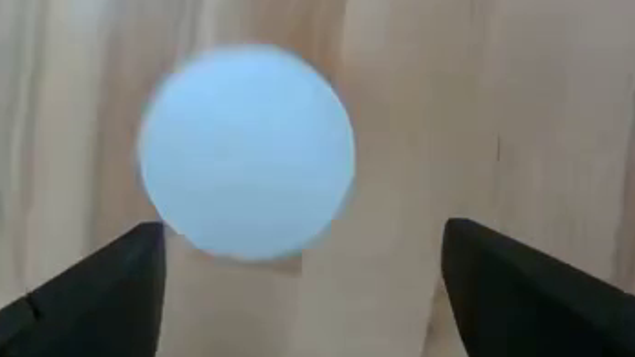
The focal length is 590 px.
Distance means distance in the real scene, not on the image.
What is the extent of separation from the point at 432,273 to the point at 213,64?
0.113m

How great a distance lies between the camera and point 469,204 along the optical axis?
7.75 inches

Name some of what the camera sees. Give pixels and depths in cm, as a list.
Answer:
- white cap [244, 152]: 12.4 cm

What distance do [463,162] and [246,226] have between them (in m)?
0.092

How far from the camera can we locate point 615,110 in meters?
0.193

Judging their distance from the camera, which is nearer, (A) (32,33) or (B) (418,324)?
(A) (32,33)

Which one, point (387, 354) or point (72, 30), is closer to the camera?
point (72, 30)

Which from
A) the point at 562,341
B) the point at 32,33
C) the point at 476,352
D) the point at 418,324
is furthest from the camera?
the point at 418,324

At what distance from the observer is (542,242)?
20.0 centimetres

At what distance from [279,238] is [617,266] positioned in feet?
0.423

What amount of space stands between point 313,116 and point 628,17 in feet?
0.394

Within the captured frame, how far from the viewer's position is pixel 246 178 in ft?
0.410

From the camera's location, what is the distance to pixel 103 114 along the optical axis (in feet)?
0.611

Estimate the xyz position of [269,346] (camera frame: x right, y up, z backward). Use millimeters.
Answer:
(-17, -57, -204)

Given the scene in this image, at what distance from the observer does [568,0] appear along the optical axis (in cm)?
18.6

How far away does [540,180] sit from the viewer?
0.196m

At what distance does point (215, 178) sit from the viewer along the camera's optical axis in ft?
0.410

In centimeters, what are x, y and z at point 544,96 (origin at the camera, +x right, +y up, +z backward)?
(7.0, 2.6, -19.1)
